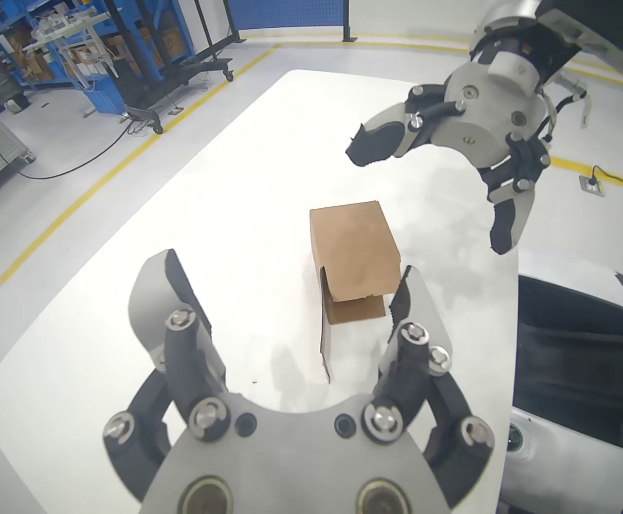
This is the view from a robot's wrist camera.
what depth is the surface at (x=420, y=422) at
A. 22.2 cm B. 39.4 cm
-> A
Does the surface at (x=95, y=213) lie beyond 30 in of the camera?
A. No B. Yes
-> B
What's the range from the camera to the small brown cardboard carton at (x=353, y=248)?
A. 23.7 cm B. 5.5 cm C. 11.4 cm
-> A
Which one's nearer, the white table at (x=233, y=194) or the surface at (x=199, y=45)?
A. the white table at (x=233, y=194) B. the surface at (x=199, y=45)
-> A
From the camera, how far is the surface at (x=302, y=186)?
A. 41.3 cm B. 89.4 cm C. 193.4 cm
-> A
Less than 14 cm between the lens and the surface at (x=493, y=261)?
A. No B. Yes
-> A
